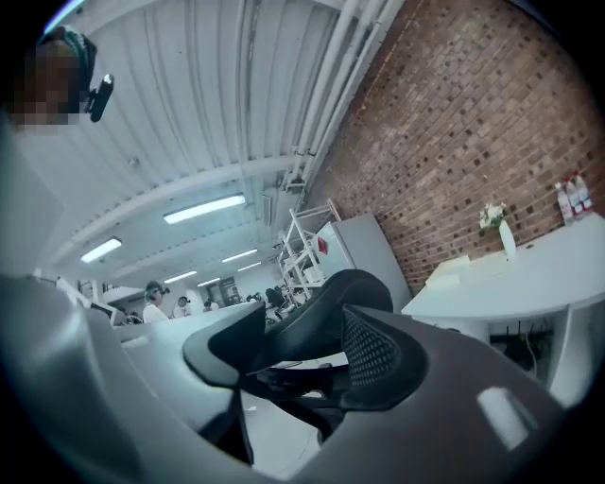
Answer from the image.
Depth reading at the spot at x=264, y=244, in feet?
15.0 feet.
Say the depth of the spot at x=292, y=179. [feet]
7.0 feet.
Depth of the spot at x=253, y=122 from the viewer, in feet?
4.5 feet.
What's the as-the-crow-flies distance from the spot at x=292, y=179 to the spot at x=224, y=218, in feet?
6.3 feet.
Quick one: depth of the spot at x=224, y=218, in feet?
9.9 feet.
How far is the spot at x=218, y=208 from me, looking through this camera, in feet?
6.6 feet.
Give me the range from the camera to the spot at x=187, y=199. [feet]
6.6 feet.
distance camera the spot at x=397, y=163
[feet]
3.3 feet.
